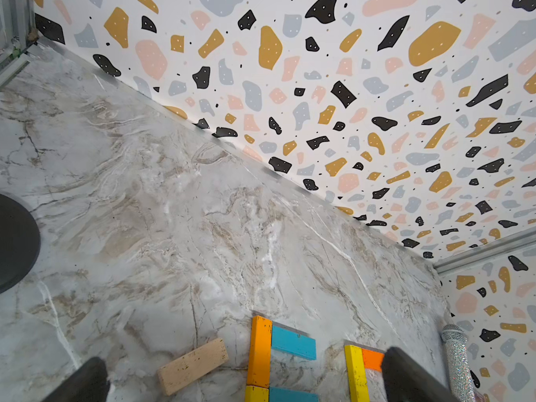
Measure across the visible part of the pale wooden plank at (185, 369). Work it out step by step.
Real span ≈ 9.1 cm
Edge pixels: (159, 384), (226, 348)
Span in the image = √((226 - 159)² + (384 - 348)²) = 76 px
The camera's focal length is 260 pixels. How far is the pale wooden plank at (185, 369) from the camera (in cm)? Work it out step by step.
Distance from the camera = focal length × real span / span in the image = 260 × 9.1 / 76 = 31.1 cm
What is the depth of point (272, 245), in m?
0.505
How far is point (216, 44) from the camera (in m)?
0.446
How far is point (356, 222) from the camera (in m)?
0.711
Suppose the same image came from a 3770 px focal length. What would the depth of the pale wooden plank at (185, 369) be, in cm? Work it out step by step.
Distance from the camera = focal length × real span / span in the image = 3770 × 9.1 / 76 = 451.4 cm
